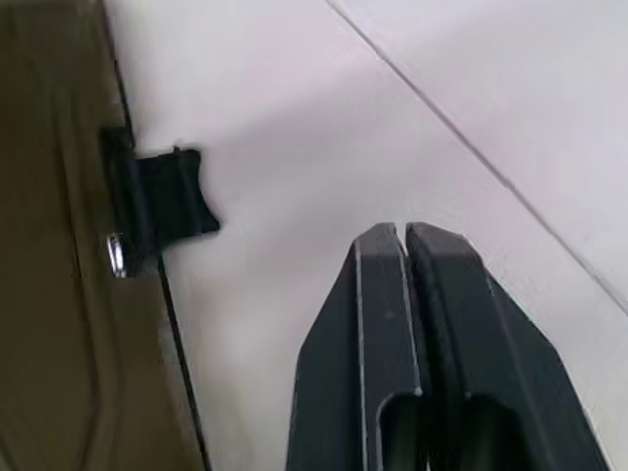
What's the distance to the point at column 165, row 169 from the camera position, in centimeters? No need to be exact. 18
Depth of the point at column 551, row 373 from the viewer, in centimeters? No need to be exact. 6
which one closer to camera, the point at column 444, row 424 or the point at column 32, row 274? point at column 444, row 424
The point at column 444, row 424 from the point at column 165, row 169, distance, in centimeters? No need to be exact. 14
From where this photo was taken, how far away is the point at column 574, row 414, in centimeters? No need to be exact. 6
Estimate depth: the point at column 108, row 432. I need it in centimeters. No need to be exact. 14
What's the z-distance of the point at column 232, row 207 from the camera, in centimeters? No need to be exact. 18
